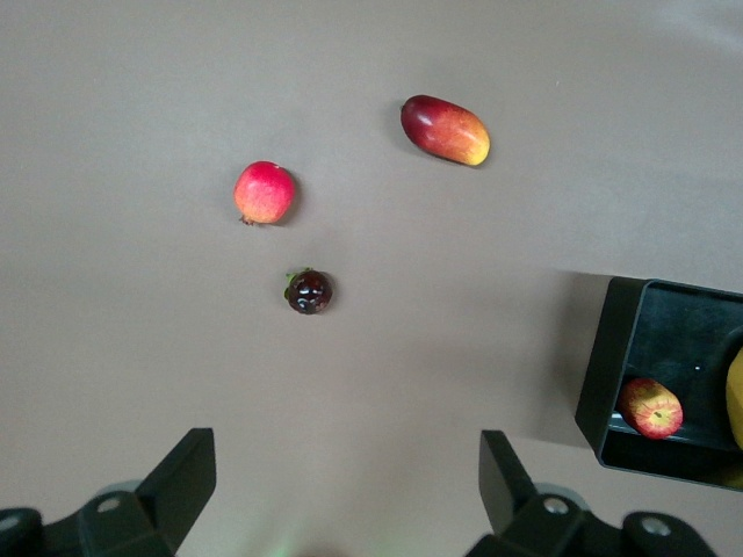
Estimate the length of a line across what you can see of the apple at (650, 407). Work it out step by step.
Actual size ≈ 6.9 cm
Edge pixels: (634, 428), (667, 388)
Size in pixels = √((667 - 634)² + (428 - 388)²) = 52 px
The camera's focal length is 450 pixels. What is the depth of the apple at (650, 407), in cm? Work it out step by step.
Distance = focal length × actual size / size in pixels = 450 × 6.9 / 52 = 59.7 cm
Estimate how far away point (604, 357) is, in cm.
59.6
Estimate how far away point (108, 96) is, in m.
0.61
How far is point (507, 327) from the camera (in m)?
0.64
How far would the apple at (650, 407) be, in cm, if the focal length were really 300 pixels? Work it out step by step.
Distance = focal length × actual size / size in pixels = 300 × 6.9 / 52 = 39.8 cm
